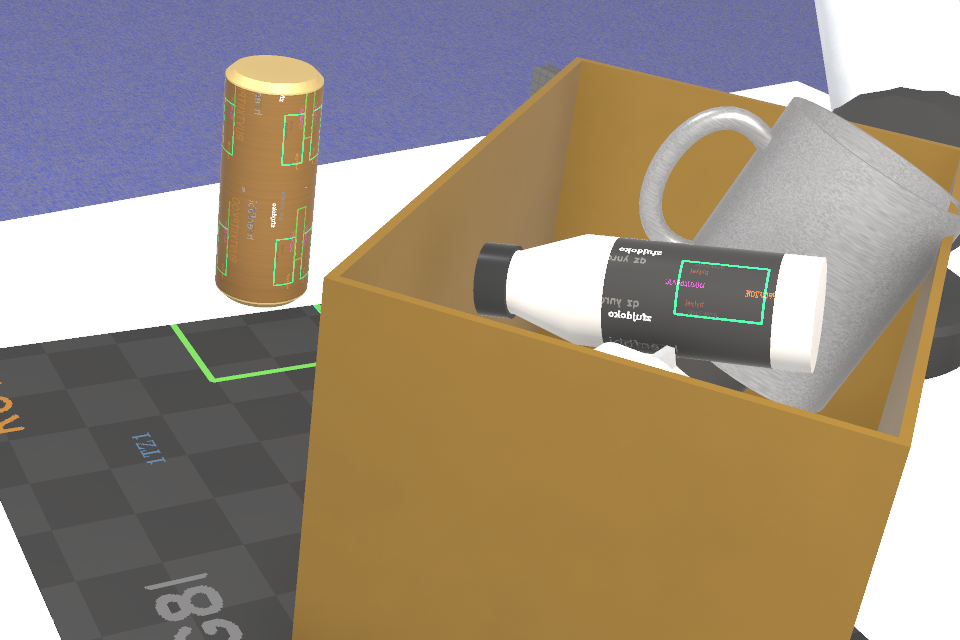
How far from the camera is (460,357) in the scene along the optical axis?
49.8cm

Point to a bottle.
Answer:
(662,297)

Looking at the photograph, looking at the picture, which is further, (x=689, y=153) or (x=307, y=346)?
(x=307, y=346)

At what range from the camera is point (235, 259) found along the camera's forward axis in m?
0.823

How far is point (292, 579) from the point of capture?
2.058 ft

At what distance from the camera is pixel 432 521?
1.741 ft

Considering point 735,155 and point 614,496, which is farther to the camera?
point 735,155

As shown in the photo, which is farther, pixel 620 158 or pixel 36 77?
pixel 36 77

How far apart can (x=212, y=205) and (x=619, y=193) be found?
0.986 feet

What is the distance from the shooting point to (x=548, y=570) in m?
0.522

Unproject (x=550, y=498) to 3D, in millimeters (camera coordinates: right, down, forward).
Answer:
(24, 62, 509)

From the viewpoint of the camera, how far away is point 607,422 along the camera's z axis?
488 mm

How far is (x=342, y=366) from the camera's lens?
51.7 centimetres

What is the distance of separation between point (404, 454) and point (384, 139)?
8.094ft

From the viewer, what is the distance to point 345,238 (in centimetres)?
93.2

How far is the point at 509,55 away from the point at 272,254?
2.784m

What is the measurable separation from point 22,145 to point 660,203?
2.265 m

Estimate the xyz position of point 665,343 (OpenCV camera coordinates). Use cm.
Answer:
(7.1, 0.9, 56.5)

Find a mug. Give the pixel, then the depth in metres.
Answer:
(817,218), 0.599 metres
